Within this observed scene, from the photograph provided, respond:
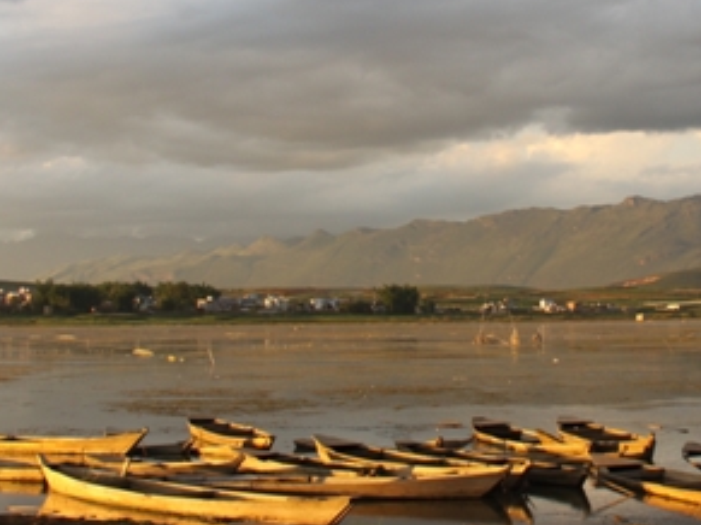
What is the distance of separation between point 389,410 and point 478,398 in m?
5.06

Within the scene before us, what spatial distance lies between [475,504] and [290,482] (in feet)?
11.3

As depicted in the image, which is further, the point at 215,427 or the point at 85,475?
the point at 215,427

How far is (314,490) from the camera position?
23335 mm

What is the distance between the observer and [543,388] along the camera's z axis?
49.9m

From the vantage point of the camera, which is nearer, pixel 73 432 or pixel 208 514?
pixel 208 514

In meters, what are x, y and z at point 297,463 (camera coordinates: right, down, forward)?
(-1.05, 4.11, 26.53)

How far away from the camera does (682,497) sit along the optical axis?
2251cm

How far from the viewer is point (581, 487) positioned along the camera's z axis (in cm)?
2527

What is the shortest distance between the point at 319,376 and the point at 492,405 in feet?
51.8

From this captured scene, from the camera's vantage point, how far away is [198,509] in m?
22.3

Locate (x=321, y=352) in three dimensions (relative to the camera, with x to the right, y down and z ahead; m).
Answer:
(-1.66, 5.52, 79.25)

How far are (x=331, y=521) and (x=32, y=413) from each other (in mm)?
27155

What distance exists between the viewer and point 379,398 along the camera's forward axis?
155 feet

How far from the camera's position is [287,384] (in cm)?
5516

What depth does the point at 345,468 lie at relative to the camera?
1012 inches

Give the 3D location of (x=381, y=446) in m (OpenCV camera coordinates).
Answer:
(0.75, 4.33, 30.28)

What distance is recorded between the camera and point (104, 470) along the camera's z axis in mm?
26508

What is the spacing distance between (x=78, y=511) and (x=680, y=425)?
18.8 m

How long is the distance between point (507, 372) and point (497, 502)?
35.5 m
